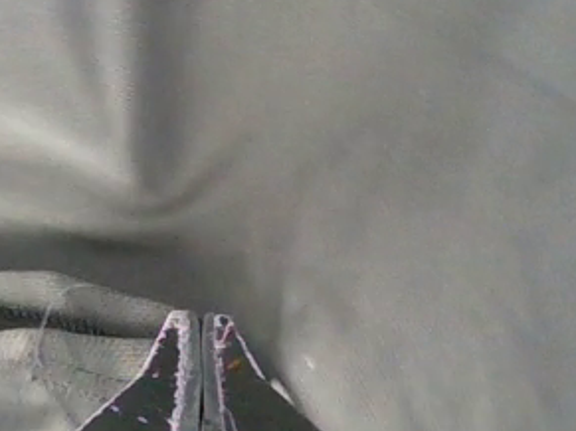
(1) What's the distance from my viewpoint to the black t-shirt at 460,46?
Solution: 17.6 cm from the camera.
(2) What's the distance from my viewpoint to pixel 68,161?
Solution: 19.2 cm from the camera.
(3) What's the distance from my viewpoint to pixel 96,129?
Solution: 18.8 cm from the camera.
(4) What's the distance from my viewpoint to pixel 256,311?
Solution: 20.5 cm from the camera.
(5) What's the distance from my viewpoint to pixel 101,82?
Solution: 18.4 cm from the camera.
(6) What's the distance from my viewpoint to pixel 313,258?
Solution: 19.8 cm from the camera.
